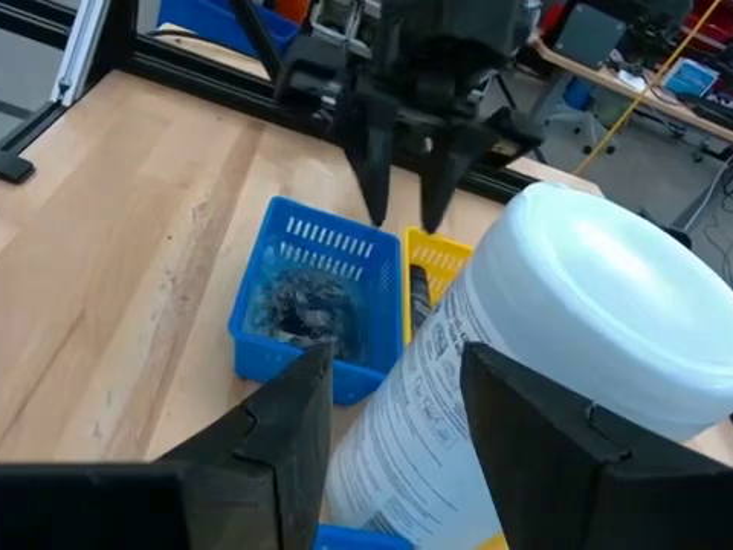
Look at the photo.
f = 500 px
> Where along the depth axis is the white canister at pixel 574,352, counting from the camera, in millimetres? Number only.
156
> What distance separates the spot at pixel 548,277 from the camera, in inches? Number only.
6.3
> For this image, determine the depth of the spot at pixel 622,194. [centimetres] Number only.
317.6
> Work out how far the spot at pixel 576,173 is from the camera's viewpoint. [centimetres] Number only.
318.1
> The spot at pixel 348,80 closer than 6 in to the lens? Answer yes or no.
no
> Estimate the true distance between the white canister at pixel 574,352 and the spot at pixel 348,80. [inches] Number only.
8.6
